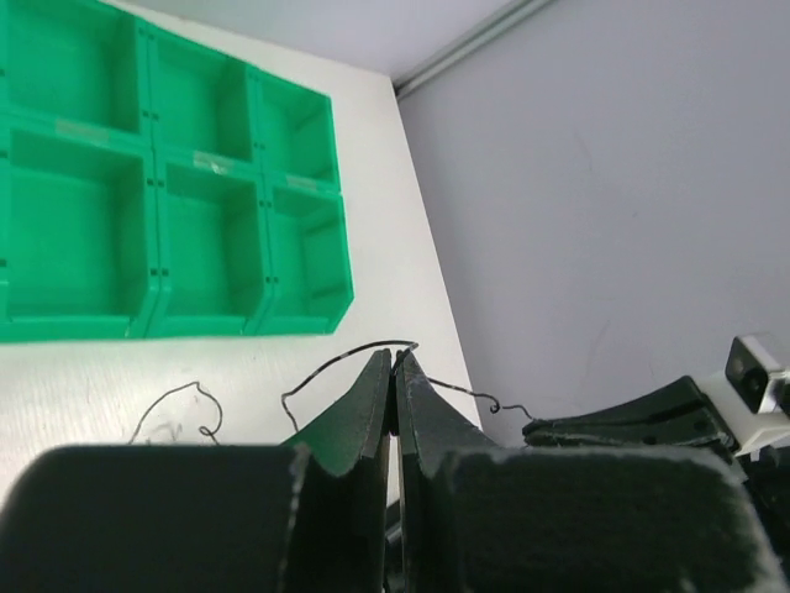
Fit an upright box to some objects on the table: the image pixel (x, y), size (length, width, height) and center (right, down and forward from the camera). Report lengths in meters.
1. green plastic bin: [212, 274], [0.173, 0.112, 0.079], [-0.211, -0.045, 0.524] m

